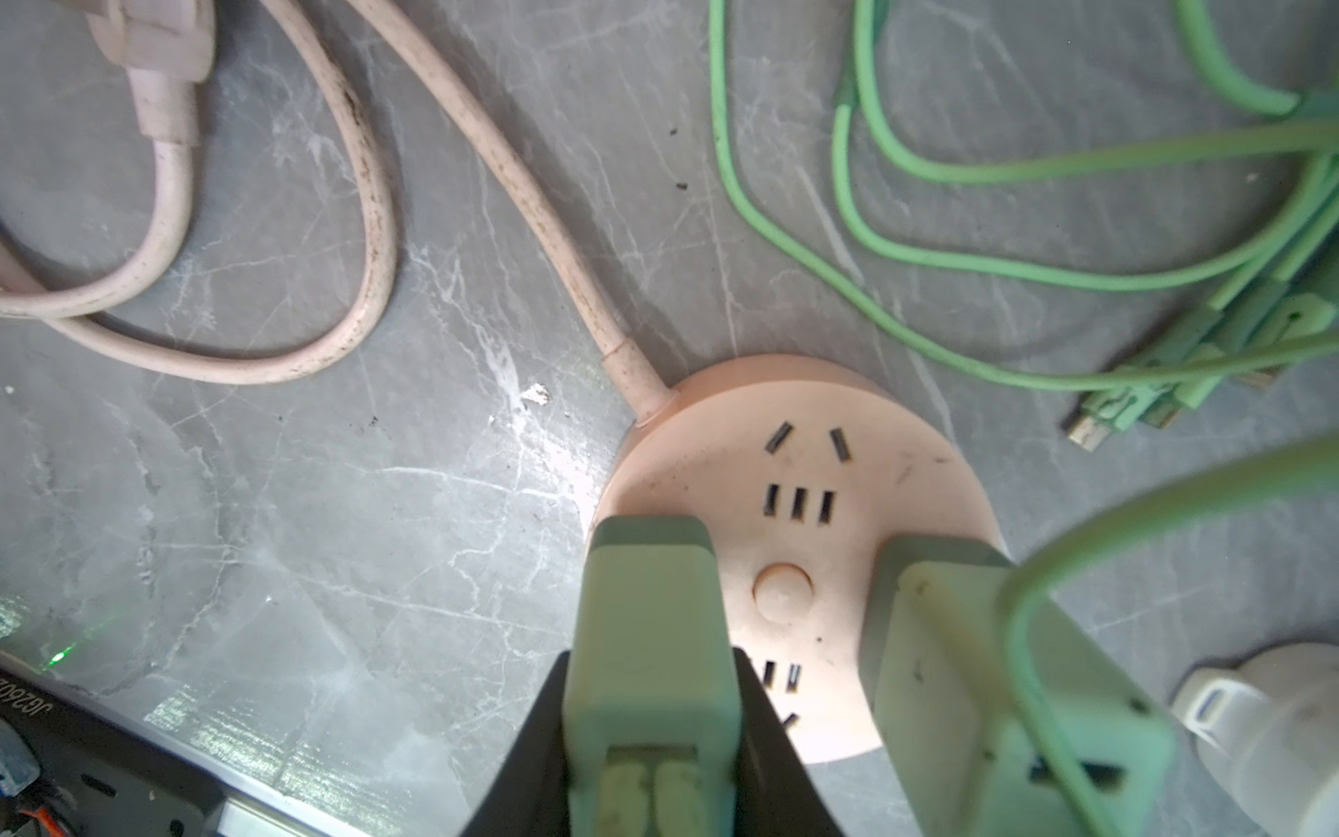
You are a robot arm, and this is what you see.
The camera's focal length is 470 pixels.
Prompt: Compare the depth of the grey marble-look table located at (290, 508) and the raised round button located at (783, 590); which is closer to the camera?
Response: raised round button

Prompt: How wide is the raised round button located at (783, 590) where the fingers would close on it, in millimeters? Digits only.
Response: 14

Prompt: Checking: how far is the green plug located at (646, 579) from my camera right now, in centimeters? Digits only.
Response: 8.7

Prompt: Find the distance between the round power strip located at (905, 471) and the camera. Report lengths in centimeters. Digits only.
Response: 10.3

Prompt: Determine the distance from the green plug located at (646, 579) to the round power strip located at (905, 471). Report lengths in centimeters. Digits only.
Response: 6.2

